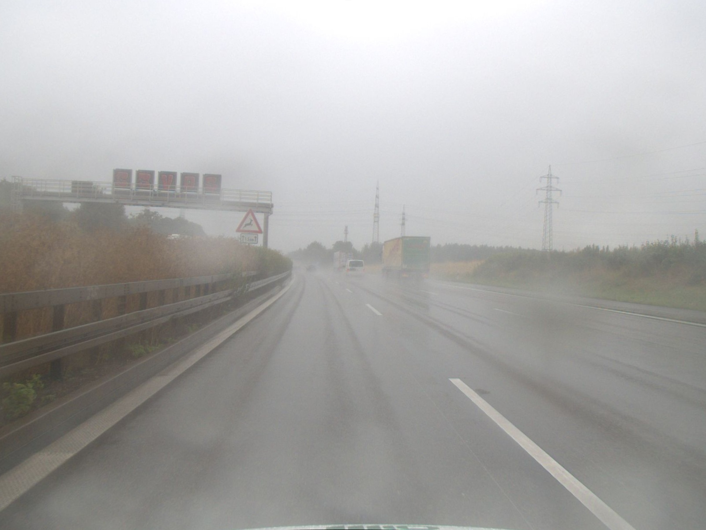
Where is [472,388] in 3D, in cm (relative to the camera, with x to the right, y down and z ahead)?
(145, 142, 867)

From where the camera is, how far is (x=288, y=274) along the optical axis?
3063 centimetres

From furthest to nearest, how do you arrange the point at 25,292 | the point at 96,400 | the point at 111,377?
the point at 111,377 → the point at 96,400 → the point at 25,292

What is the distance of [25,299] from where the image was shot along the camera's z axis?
275 inches

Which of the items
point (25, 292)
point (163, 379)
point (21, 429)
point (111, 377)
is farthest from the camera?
point (163, 379)

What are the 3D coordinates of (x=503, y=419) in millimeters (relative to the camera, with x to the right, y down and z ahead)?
(1478, 1444, 7014)

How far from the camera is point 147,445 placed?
5.71m

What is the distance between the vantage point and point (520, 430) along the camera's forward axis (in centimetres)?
654

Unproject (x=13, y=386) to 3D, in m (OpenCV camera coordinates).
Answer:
(-2.98, 1.02, 6.23)

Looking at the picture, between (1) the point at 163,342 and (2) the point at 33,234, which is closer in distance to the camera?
(2) the point at 33,234

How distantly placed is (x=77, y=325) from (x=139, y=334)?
283 cm

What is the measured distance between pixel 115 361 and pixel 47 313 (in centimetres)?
137

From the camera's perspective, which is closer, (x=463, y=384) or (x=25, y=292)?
(x=25, y=292)

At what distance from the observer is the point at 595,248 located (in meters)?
49.9

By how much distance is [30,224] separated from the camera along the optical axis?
302 inches

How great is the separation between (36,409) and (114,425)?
69 centimetres

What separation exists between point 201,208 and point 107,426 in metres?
24.2

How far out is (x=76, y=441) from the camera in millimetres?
5965

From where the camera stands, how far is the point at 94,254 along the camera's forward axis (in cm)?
939

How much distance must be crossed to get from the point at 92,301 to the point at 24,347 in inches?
120

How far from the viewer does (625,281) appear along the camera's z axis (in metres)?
41.4

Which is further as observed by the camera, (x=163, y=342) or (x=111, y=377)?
(x=163, y=342)

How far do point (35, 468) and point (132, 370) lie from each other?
410 centimetres
